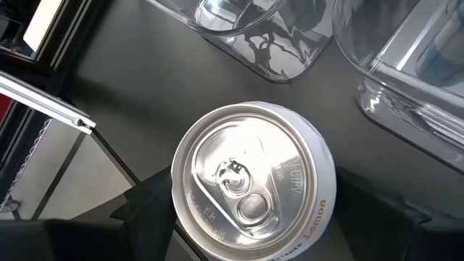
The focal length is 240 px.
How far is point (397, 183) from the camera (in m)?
0.16
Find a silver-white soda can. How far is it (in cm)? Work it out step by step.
Position in the image: (255, 187)
Edge pixels: (172, 180), (335, 180)
Apparent size = 335 - 172 = 163 px
Real size: about 5.9 cm
Distance = focal length * real size / apparent size = 240 * 5.9 / 163 = 8.7 cm
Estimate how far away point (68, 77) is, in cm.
34.8
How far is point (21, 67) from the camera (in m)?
0.31
